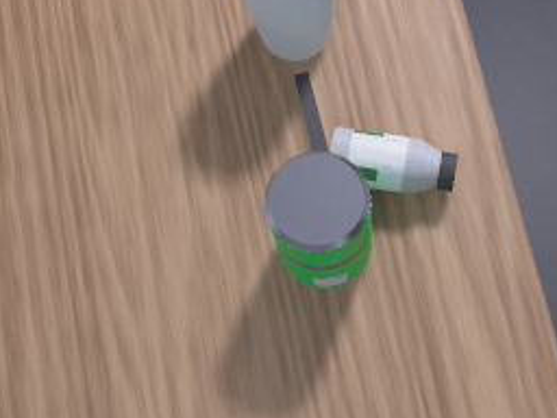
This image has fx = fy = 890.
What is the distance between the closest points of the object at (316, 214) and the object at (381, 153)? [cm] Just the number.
1.0
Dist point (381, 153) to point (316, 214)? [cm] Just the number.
10.7
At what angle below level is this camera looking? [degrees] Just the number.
70
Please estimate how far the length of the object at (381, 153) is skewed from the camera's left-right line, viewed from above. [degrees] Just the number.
11
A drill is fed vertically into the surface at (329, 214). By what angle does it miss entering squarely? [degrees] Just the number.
0
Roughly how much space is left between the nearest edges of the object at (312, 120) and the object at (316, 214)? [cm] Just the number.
3.7
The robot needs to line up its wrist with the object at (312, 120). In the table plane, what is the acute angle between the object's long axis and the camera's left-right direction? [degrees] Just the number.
77
